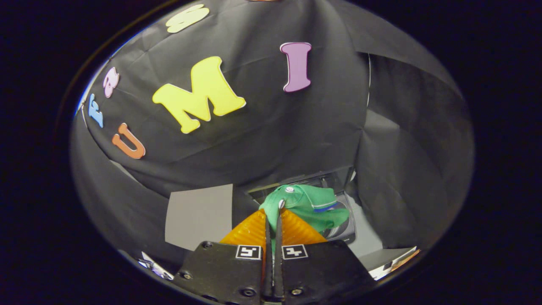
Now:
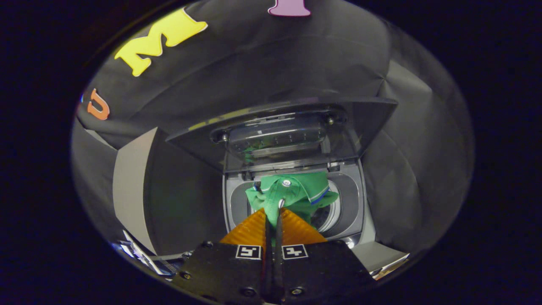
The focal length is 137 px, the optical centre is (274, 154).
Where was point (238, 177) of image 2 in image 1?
hidden
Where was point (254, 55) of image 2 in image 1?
[273, 126]
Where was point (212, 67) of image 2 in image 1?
[245, 135]
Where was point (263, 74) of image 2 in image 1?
[279, 139]
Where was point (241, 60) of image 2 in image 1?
[265, 130]
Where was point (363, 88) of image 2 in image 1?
[349, 139]
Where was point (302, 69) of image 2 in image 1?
[305, 132]
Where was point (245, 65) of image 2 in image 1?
[267, 133]
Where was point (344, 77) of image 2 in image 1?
[334, 133]
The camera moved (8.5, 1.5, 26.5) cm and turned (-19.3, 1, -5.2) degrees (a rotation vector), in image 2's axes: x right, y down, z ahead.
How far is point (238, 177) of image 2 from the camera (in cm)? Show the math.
Match in image 1: hidden, so can't triangulate
Depth by eye ≈ 41.1 cm
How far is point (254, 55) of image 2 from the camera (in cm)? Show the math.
Match in image 1: (273, 126)
Lens distortion: too large to triangulate
Depth by eye ≈ 36.3 cm
